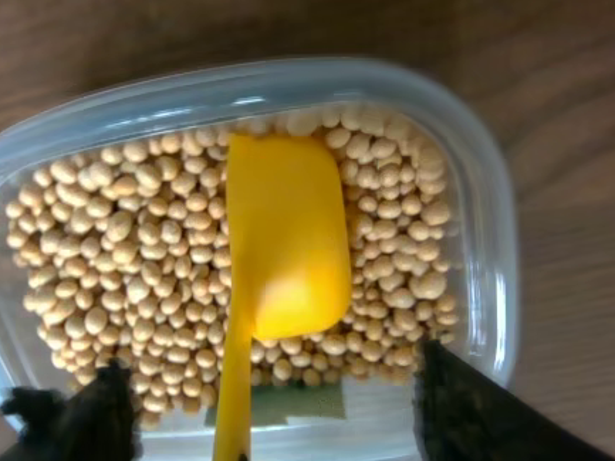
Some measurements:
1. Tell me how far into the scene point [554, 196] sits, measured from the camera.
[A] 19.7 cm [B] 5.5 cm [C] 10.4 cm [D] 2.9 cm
A
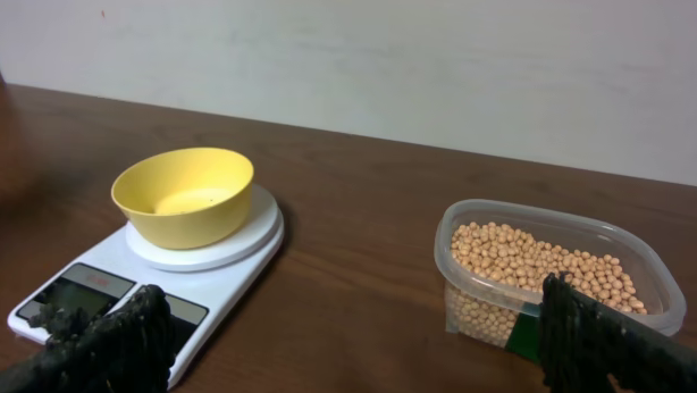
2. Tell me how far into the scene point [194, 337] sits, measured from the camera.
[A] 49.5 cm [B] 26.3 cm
B
